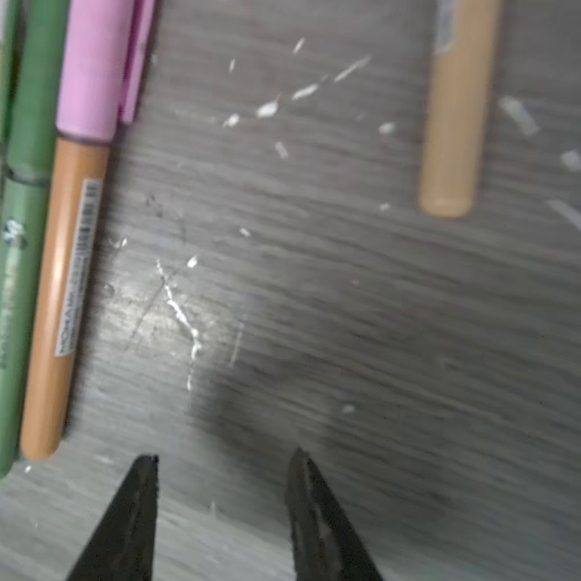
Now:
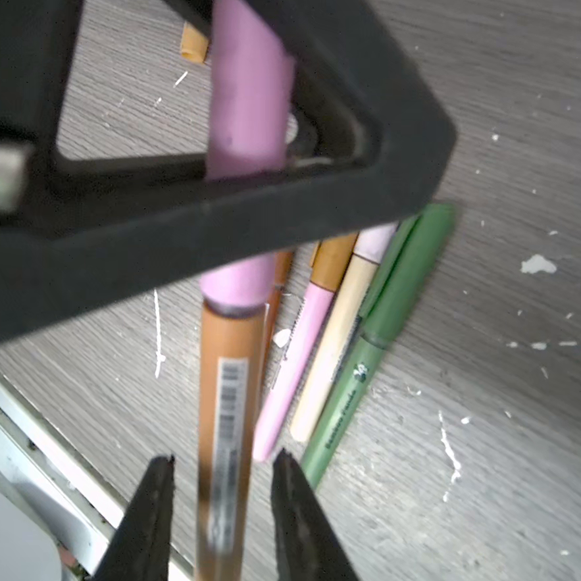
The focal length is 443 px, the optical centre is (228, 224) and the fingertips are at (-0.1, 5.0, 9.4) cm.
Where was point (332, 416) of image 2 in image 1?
out of view
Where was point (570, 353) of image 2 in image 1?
[310, 105]
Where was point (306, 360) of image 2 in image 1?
out of view
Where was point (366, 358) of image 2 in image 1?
[21, 209]
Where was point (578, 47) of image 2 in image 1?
out of view
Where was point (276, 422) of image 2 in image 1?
out of view
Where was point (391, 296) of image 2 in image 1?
[35, 91]
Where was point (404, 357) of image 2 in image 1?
[96, 194]
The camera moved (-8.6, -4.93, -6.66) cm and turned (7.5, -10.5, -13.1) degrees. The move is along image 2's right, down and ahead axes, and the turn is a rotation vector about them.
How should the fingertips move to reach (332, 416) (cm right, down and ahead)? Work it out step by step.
Match in image 1: out of view, so can't triangulate
Depth ≈ 18.4 cm
Right of the camera ≈ 4.3 cm
Down from the camera ≈ 7.5 cm
From the fingertips = (right, down, depth) − fingertips = (4.3, 7.5, 18.4) − (-0.1, 5.0, 9.4) = (4.4, 2.5, 9.0) cm
Would closing now pinch that exact spot? no
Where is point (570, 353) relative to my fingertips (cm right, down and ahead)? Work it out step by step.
Match in image 1: (310, 105)
Lens distortion: small, but non-square pixels can throw off triangulation
Depth ≈ 16.2 cm
Right of the camera ≈ 12.6 cm
Down from the camera ≈ 4.4 cm
From the fingertips = (right, down, depth) − fingertips = (12.6, 4.4, 16.2) − (-0.1, 5.0, 9.4) = (12.7, -0.6, 6.8) cm
Would closing now pinch that exact spot? no
